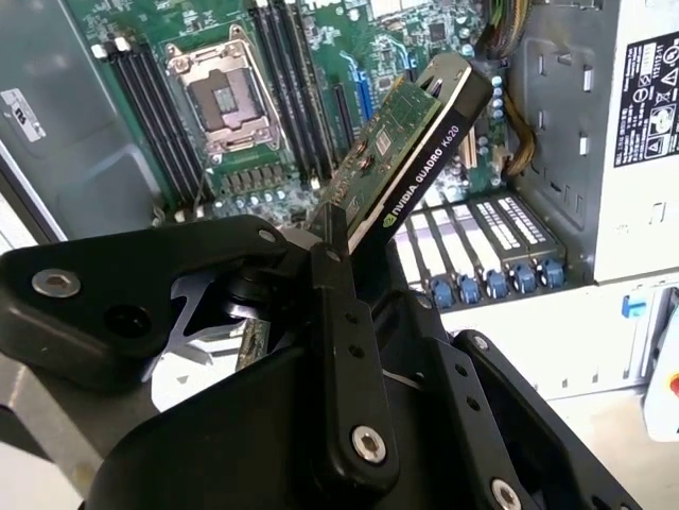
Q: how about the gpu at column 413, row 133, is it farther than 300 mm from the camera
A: no
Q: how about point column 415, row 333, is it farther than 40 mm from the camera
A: yes
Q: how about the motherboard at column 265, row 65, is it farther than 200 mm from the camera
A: yes
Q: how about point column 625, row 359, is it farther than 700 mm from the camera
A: no
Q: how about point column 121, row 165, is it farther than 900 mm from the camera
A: no
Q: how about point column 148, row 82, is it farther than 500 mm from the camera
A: no
